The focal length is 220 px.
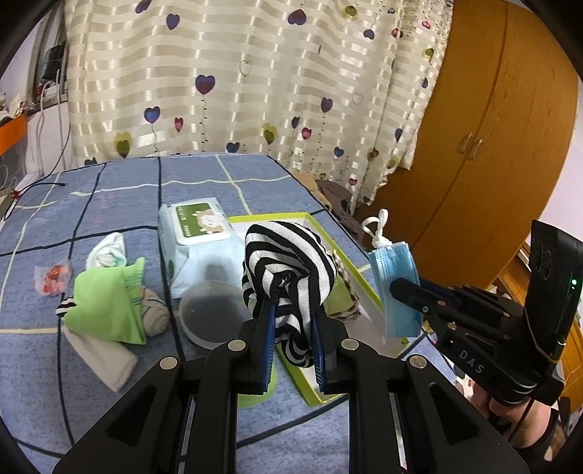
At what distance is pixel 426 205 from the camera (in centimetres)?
87.3

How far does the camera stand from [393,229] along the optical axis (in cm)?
103.9

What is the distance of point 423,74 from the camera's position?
0.61 metres

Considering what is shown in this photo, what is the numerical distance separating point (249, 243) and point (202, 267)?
0.13 metres

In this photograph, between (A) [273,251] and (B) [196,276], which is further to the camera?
(B) [196,276]

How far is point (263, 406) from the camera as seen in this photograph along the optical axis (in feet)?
0.60

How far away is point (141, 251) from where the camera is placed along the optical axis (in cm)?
27.2

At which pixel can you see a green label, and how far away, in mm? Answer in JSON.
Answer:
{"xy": [199, 233], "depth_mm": 236}

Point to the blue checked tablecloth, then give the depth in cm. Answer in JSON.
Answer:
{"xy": [109, 189], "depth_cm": 34.9}

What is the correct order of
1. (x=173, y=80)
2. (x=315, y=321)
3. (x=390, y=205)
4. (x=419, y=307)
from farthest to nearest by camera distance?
(x=390, y=205) → (x=173, y=80) → (x=419, y=307) → (x=315, y=321)

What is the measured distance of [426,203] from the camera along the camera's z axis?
87.2 centimetres

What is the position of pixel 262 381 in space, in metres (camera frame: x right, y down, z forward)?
(-0.009, 0.047, 0.066)

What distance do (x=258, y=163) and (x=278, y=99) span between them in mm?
244

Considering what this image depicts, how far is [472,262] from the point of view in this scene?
71.7cm

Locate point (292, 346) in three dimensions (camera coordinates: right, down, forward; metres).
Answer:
(0.001, 0.051, 0.105)

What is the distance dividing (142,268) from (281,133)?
0.65 metres

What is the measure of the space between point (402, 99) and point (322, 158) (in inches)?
18.07

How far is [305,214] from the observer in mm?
412

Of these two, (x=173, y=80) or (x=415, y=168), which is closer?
(x=173, y=80)
